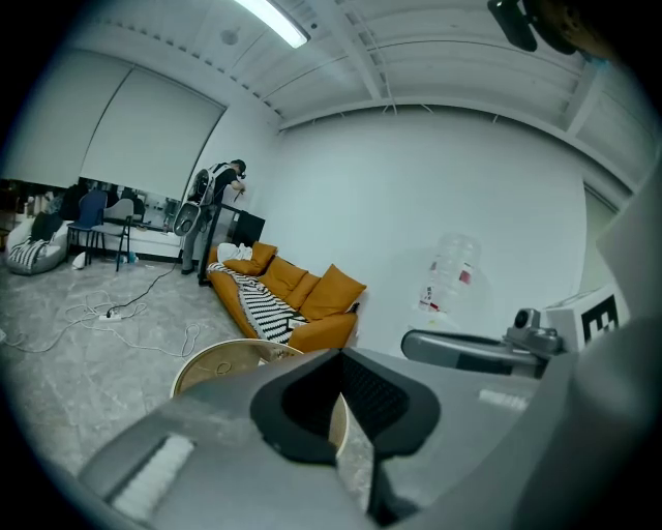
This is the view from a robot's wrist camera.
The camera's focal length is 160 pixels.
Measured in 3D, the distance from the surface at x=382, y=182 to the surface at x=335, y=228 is 0.57 metres.
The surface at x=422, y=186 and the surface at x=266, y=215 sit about 1.91 metres from each other.
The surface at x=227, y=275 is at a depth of 1.35 metres.
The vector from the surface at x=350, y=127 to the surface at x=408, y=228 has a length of 1.42 metres.
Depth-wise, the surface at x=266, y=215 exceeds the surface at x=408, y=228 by 0.95 metres.
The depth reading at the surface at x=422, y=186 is 1.03 metres.
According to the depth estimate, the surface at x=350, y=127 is 1.45 metres from the camera.
